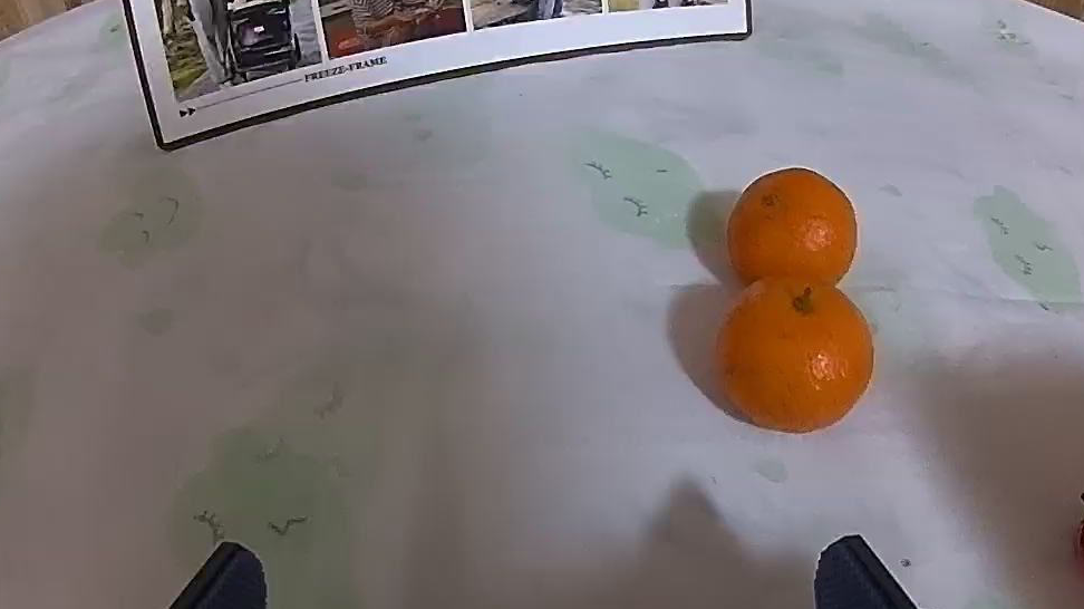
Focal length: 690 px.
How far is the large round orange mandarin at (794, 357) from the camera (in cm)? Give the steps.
Actual size ≈ 3.5 cm
Edges: (787, 431), (802, 281)
Size in the image = √((802 - 787)² + (431 - 281)²) = 151 px
Depth = focal length · actual size / size in the image = 690 · 3.5 / 151 = 16.0 cm
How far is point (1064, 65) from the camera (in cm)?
33.9
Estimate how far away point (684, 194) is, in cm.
22.8
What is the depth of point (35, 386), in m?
0.176
